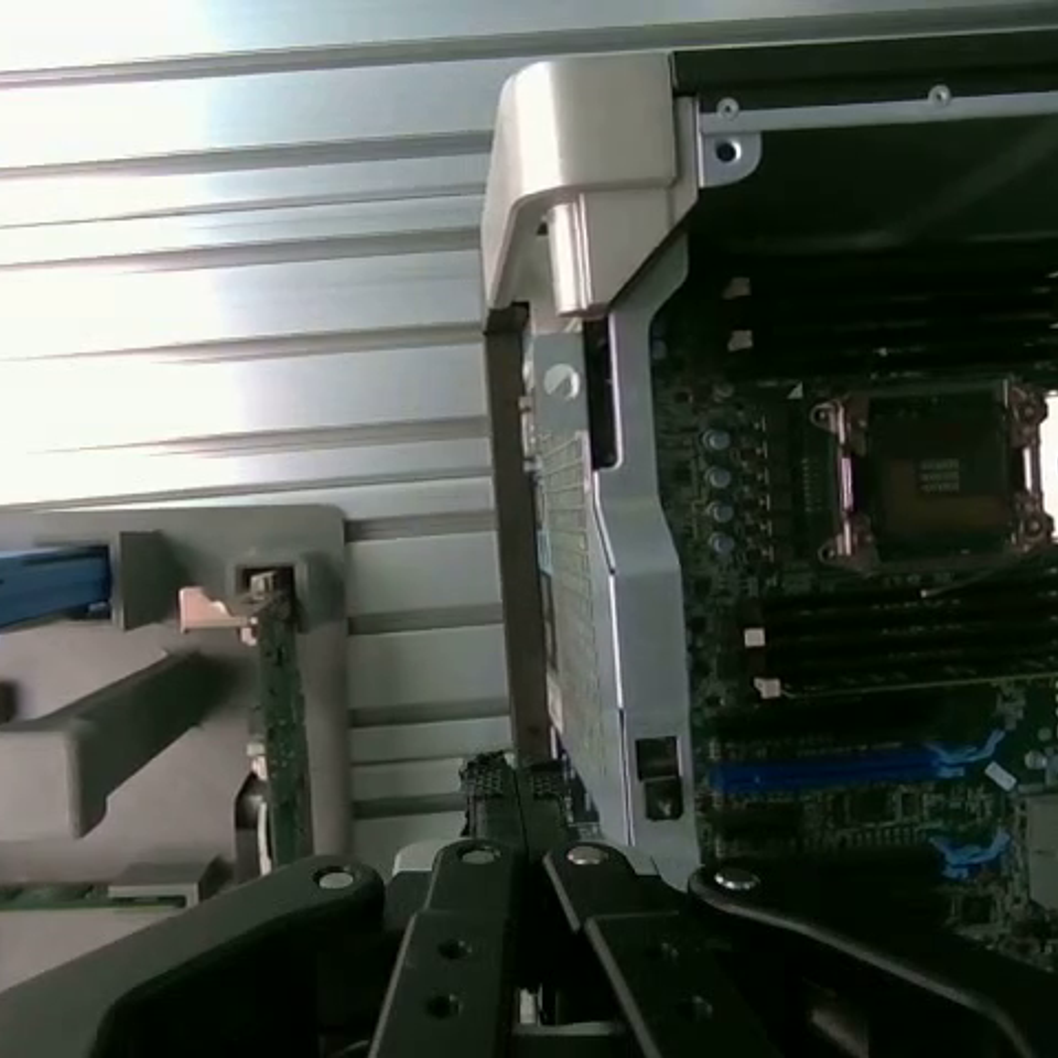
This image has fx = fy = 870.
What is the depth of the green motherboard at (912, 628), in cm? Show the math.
True span ≈ 26.1 cm
Edges: (912, 252), (912, 891)
Span in the image = 891 - 252 = 639 px
Depth = focal length · true span / span in the image = 870 · 26.1 / 639 = 35.5 cm
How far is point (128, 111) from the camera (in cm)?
36.4
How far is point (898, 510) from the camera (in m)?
0.350
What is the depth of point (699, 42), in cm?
36.5
